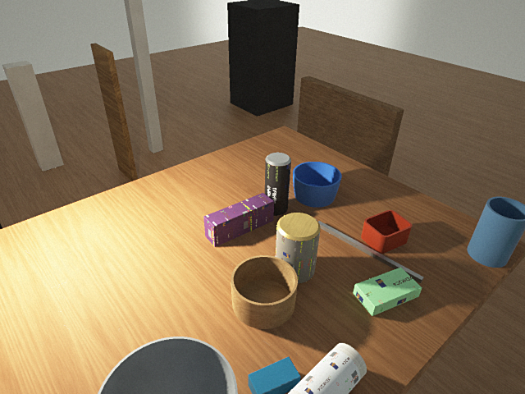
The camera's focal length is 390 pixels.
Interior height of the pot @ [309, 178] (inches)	2
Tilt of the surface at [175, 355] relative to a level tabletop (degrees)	77
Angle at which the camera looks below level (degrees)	35
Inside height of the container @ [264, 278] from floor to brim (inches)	2
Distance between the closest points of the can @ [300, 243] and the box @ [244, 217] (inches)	4
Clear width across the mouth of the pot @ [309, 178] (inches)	4
